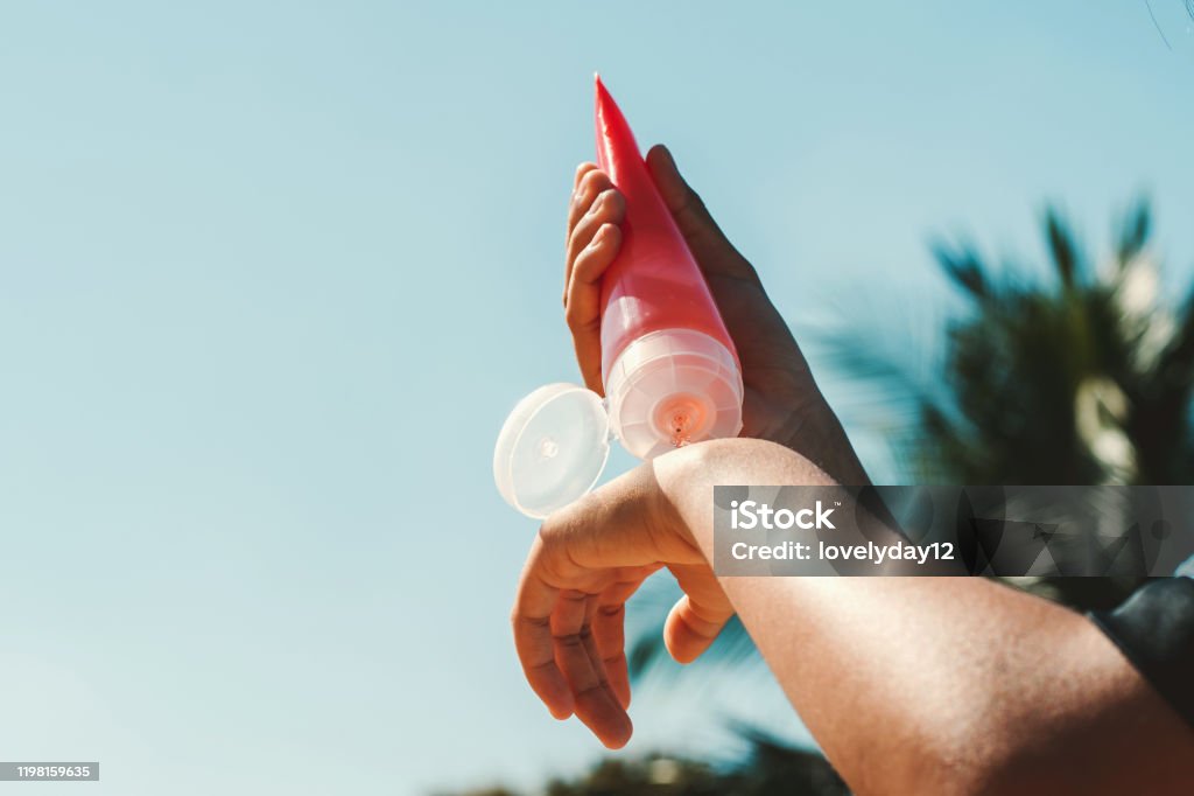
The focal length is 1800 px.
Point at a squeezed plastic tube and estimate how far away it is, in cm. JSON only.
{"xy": [637, 354], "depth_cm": 61.5}
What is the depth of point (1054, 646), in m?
0.407
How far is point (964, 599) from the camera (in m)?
0.418
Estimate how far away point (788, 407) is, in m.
0.677
